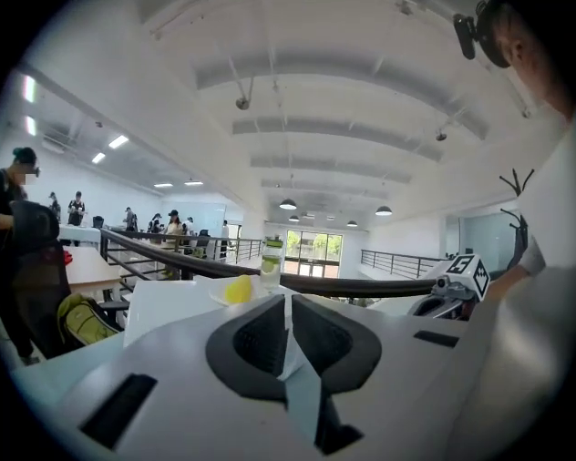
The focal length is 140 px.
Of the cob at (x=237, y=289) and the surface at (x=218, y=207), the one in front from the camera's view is the cob at (x=237, y=289).
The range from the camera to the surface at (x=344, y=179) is 4.58 metres.
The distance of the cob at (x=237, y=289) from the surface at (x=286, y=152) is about 4.27 metres.
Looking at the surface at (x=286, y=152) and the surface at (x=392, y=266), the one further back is the surface at (x=392, y=266).
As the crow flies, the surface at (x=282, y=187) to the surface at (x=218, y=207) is 2.79 metres.
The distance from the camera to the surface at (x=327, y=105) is 2.08 metres.
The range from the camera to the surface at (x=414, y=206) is 4.02 metres.
